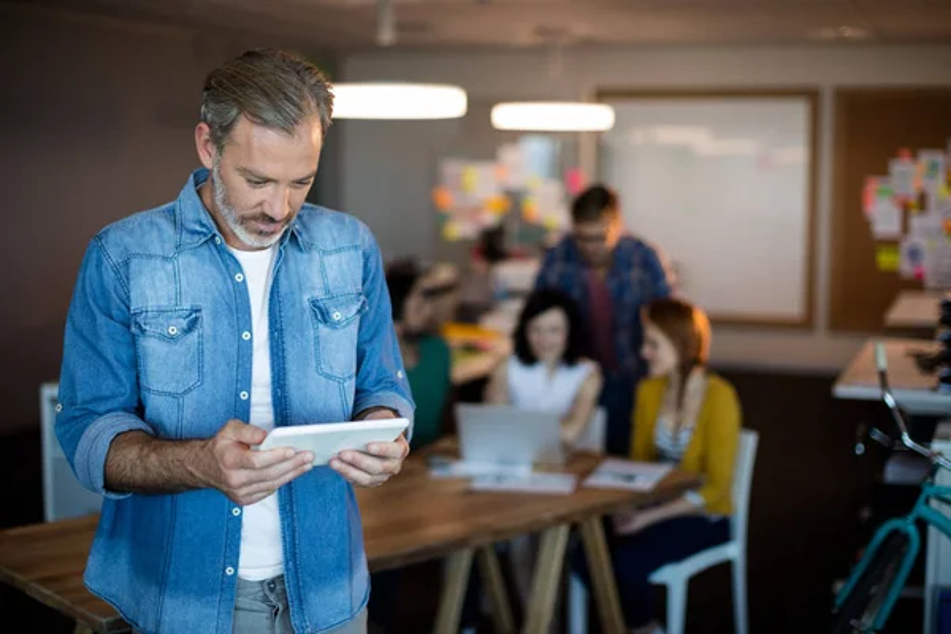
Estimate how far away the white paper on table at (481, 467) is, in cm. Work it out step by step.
Opposite edges: (430, 465), (532, 474)
True size ≈ 30.4 cm
Size in pixels = √((532 - 430)² + (474 - 465)²) = 102 px
Focal length ≈ 1230 px
Distance = focal length · true size / size in pixels = 1230 · 30.4 / 102 = 366.6 cm
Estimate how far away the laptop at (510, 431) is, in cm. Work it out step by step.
Opposite edges: (456, 432), (560, 437)
True size ≈ 30.9 cm
Size in pixels = √((560 - 456)² + (437 - 432)²) = 104 px
Distance = focal length · true size / size in pixels = 1230 · 30.9 / 104 = 365.5 cm
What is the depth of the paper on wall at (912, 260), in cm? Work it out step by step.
Opposite edges: (912, 236), (912, 279)
True size ≈ 33.0 cm
Size in pixels = 279 - 236 = 43 px
Distance = focal length · true size / size in pixels = 1230 · 33.0 / 43 = 944.0 cm
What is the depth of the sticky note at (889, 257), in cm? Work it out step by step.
Opposite edges: (887, 242), (887, 272)
True size ≈ 23.2 cm
Size in pixels = 272 - 242 = 30 px
Distance = focal length · true size / size in pixels = 1230 · 23.2 / 30 = 951.2 cm
